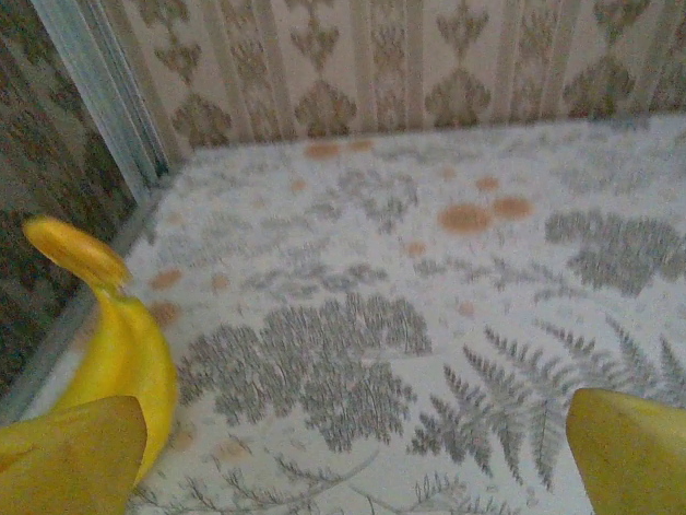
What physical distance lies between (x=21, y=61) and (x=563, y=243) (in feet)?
1.515

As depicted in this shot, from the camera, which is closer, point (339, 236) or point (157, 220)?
point (339, 236)

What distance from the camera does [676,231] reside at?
0.986 ft

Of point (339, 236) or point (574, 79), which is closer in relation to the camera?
point (339, 236)

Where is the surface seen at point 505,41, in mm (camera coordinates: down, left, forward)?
(-210, -157, 408)

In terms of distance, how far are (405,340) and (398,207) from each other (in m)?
0.139

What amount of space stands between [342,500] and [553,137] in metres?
0.382

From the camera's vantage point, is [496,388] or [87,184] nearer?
[496,388]

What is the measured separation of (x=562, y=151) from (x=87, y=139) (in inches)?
18.41

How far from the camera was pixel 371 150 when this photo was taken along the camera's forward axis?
1.439ft

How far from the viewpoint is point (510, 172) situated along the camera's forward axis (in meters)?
0.381

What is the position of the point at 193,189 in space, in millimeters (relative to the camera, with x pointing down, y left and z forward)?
(-67, 148, 423)

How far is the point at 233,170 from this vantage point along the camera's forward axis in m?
0.442

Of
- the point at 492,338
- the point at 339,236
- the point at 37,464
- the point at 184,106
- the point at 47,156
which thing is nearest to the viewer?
the point at 37,464

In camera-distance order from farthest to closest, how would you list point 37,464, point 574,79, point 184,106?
point 184,106 → point 574,79 → point 37,464

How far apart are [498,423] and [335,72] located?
366 millimetres

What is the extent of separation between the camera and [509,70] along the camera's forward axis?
42.6 cm

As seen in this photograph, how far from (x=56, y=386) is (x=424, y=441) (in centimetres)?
22.3

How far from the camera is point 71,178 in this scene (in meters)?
0.407

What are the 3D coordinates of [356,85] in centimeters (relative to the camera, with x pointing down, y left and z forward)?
(-18.0, -1.4, 44.7)

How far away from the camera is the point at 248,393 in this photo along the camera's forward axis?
9.60 inches

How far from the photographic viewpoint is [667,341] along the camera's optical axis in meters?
0.237

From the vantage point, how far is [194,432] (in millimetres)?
229
